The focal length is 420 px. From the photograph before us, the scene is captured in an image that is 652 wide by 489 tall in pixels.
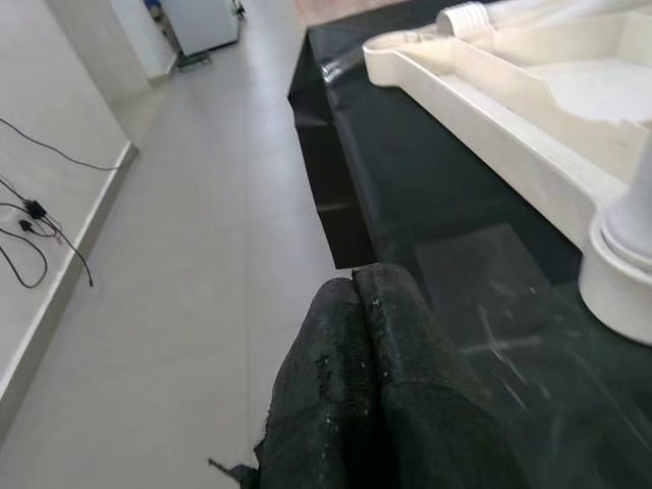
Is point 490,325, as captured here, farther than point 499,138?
No

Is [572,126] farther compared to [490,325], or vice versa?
[572,126]

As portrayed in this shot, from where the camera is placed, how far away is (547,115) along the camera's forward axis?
0.837 ft

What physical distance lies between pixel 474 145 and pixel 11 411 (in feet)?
4.322

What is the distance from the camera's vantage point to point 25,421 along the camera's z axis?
103.8cm

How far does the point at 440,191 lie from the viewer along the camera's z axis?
260mm

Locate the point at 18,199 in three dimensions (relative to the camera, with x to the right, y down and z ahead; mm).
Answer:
(-989, -139, 1289)

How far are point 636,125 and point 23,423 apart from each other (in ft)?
4.423

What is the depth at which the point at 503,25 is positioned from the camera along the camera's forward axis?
33.8 centimetres

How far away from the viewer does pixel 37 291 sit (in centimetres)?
127.4

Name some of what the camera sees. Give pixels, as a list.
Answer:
- floor (184, 256)

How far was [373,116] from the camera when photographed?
35.2 cm

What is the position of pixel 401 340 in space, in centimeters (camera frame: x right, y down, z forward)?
(1.1, 1.5, 6.6)

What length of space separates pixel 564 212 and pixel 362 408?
185 mm

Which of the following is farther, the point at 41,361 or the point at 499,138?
the point at 41,361

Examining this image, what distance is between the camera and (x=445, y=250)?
224 millimetres

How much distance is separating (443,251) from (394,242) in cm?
2.8

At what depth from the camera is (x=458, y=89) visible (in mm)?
318
